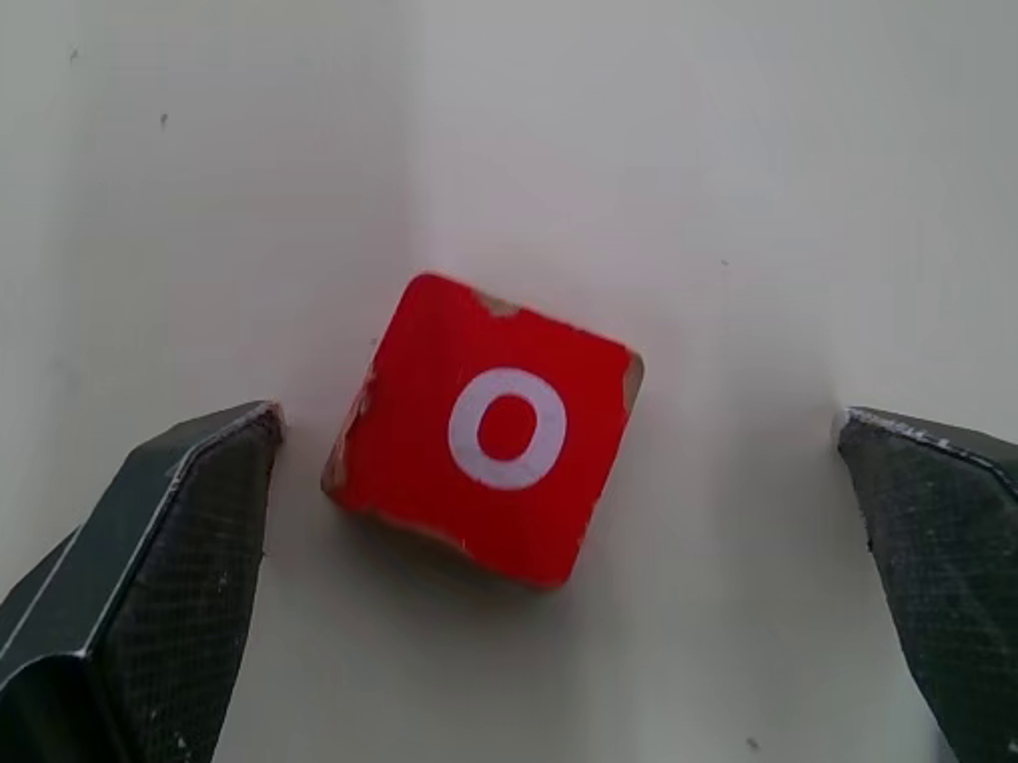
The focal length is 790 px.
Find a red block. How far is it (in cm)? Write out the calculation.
Position in the image: (479, 437)
Edges: (365, 384), (605, 476)
Apparent span = sqrt((605 - 365)^2 + (476 - 384)^2) = 257 px
True span: about 2.9 cm
Depth = focal length * true span / apparent span = 790 * 2.9 / 257 = 8.9 cm
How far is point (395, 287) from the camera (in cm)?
10.2
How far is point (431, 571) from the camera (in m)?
0.093
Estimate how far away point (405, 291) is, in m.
0.093
